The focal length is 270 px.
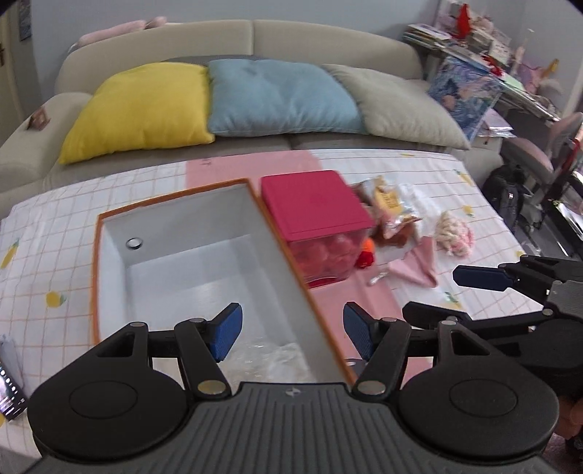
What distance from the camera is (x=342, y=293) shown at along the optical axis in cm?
38.6

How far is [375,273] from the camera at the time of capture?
0.416 meters

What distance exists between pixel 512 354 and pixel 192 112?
67.0cm

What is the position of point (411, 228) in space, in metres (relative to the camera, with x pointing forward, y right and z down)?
(0.445, 0.206, -0.028)

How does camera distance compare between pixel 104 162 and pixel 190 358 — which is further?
pixel 104 162

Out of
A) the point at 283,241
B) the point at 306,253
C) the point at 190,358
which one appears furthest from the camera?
the point at 306,253

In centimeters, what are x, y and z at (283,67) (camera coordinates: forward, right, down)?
(69.8, -3.1, -53.2)

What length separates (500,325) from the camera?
0.341ft

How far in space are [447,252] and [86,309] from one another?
62.6cm

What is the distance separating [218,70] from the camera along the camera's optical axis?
0.665 meters

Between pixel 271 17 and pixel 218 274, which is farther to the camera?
pixel 271 17

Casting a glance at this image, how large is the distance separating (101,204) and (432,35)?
5.525ft

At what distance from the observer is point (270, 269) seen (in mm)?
358

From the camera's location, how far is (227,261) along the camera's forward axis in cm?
39.6

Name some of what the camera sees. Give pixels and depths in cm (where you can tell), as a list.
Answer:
- checked tablecloth (54,261)
- orange-rimmed box (182,225): 36.0 cm

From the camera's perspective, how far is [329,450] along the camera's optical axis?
4.1 centimetres

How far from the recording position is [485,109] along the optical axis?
0.757m

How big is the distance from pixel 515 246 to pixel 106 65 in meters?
1.620
